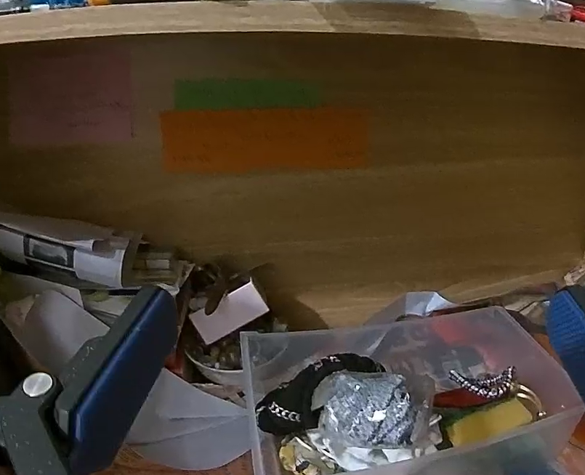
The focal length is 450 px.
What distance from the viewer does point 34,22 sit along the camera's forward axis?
17.8 cm

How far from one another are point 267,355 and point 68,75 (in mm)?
329

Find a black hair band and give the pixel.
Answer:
(290, 394)

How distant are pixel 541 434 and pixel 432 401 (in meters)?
0.091

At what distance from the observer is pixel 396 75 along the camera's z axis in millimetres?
417

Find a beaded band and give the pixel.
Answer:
[479, 380]

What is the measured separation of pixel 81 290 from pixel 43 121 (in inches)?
7.38

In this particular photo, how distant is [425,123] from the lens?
0.440 meters

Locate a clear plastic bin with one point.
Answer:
(538,441)

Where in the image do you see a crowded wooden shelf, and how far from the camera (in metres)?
(290, 20), 0.193 metres

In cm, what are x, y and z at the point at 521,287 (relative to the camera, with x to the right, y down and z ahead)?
(30.0, 7.5, 53.8)

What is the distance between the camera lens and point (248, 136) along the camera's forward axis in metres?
0.430

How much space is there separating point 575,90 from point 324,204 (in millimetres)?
335

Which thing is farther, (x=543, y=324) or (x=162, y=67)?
(x=543, y=324)

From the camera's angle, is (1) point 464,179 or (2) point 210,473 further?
(1) point 464,179

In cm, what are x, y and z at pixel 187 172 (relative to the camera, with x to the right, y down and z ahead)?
(-10.6, -6.3, 43.9)

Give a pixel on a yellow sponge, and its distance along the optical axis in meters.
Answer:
[483,424], 0.298 meters

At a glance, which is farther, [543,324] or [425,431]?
[543,324]

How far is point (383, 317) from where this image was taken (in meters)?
0.490

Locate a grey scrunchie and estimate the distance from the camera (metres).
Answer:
[367, 408], 0.282 metres

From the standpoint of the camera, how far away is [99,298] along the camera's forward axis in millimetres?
349

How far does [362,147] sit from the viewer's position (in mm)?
446

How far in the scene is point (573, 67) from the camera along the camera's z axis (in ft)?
1.389
